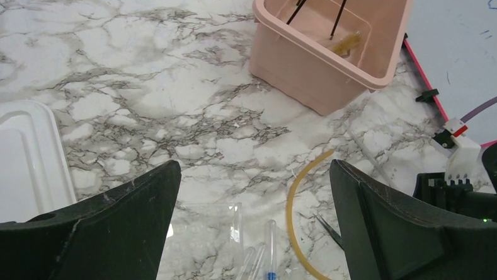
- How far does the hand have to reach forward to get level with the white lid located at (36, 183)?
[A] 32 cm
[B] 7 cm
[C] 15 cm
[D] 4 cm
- B
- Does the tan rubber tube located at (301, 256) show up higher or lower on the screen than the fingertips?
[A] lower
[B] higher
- A
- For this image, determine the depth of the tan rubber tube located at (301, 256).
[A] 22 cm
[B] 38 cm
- B
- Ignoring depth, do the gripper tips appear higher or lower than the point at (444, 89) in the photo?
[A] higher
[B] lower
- B
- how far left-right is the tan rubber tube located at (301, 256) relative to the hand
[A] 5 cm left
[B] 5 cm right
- B
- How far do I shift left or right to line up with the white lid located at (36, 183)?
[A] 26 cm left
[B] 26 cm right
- A
